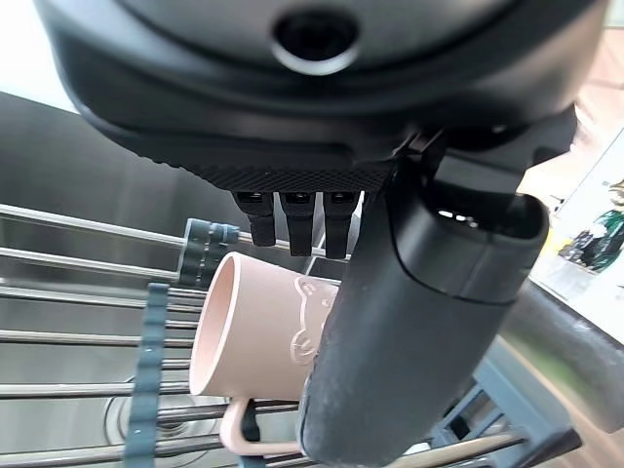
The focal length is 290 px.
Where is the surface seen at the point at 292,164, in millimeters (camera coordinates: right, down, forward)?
(-8, -20, 71)

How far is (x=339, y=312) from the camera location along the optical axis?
0.097 m

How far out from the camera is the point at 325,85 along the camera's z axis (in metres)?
0.052

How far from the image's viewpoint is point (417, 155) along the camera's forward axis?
7.2 centimetres

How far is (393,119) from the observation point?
56 mm

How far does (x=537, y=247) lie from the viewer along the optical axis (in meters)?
0.070

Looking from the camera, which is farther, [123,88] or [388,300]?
[388,300]

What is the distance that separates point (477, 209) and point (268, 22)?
5.6 centimetres

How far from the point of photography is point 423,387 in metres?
0.088

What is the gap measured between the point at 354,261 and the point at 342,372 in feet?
0.126

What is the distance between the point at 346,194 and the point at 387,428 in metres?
0.084

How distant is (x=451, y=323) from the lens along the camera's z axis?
7.6 cm

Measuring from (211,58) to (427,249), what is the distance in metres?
0.058

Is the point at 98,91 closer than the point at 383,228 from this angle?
Yes

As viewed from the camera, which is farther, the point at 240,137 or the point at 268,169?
the point at 268,169

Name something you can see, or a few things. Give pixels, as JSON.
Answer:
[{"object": "rack", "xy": [89, 338]}]

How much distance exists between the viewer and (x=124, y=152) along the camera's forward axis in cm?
31.2

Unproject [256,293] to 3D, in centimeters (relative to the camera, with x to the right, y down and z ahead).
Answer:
(-3.4, 2.4, 14.5)
